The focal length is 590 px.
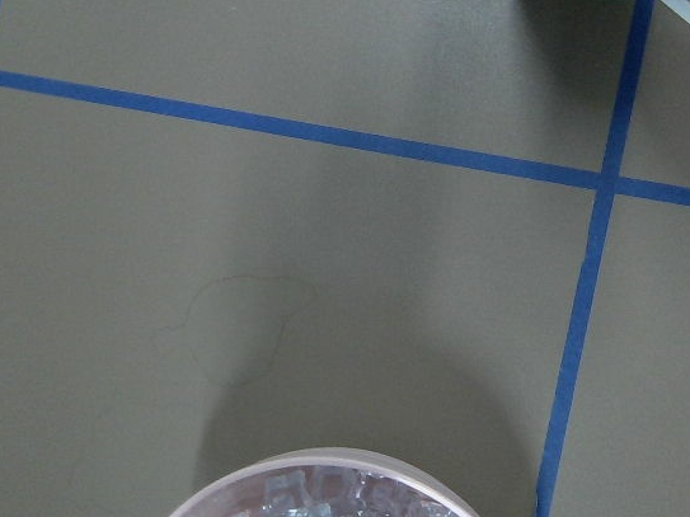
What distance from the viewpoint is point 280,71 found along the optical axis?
0.357 metres

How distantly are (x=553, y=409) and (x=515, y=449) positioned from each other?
32 mm

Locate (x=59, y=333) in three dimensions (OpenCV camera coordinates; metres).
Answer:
(-0.182, 0.048, 0.380)

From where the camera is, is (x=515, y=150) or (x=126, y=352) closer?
(x=515, y=150)

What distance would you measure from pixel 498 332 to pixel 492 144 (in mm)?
109

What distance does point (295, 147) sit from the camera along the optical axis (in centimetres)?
35.6

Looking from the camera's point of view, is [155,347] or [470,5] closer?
[470,5]

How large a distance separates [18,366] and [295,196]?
8.31 inches

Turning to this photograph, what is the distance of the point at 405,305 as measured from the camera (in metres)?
0.346

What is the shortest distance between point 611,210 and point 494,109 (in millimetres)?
88

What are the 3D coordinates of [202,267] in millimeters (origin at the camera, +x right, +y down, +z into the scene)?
(-88, 5, 365)

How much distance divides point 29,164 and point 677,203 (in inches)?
15.50

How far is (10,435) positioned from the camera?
38.5 centimetres

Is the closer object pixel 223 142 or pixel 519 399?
pixel 519 399

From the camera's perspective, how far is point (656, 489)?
325 mm

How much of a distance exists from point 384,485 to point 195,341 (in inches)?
5.65

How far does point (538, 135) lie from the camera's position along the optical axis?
1.095ft

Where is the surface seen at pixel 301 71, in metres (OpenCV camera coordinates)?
(-0.026, -0.113, 0.355)

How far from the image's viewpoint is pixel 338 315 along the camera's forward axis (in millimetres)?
352

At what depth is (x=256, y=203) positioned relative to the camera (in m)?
0.360

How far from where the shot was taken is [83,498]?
37.8cm
